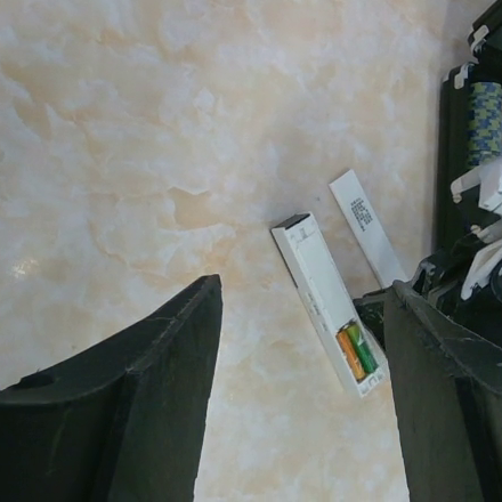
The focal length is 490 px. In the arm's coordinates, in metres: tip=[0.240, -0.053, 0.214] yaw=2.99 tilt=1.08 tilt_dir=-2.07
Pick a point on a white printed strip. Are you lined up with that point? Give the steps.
White printed strip: pixel (346, 187)
Spot straight below the gripper: (129, 286)
Gap right in the picture ≈ 0.175 m
Gap up in the picture ≈ 0.084 m
Picture right, in the arm's axes = (cos(yaw), sin(yaw)) = (cos(2.99), sin(2.99)) = (-0.989, 0.151)
Picture up, in the arm's axes = (-sin(yaw), cos(yaw)) = (-0.151, -0.989)
Move = gap right × picture right + gap up × picture up = 0.175 × (-0.989, 0.151) + 0.084 × (-0.151, -0.989) = (-0.186, -0.057) m
New position = tip + move = (0.240, -0.053) + (-0.186, -0.057) = (0.054, -0.110) m
Length of the move = √((-0.186)² + (-0.057)²) = 0.195 m
Lined up (within 0.02 m)? 0.195 ≥ 0.02, so no
